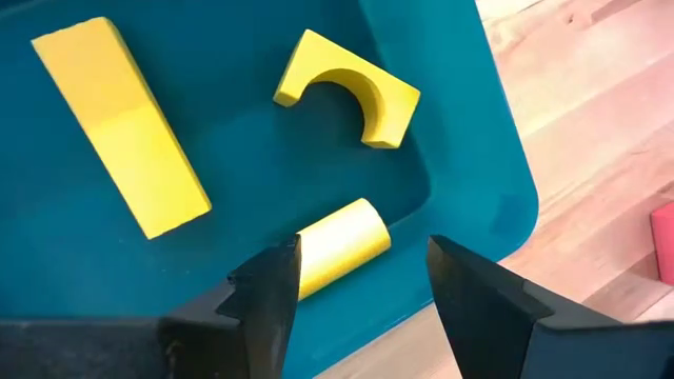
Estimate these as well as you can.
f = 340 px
- If the yellow cylinder at [348, 238] stays put and the yellow block at [82, 52] is nudged so they separate, which way is the yellow block at [82, 52] nudged, left or right, as the camera sees it? Answer in JSON.
- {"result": "left"}
- If the arm picks up objects in order from the right of the image to the left, which does it grab first, the yellow block at [82, 52] or the yellow cylinder at [348, 238]? Answer in JSON.
- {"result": "the yellow cylinder"}
- Suppose the photo is turned upside down. Does the yellow cylinder at [348, 238] end up nearer the bottom than the yellow block at [82, 52]? Answer in JSON.
- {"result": "no"}
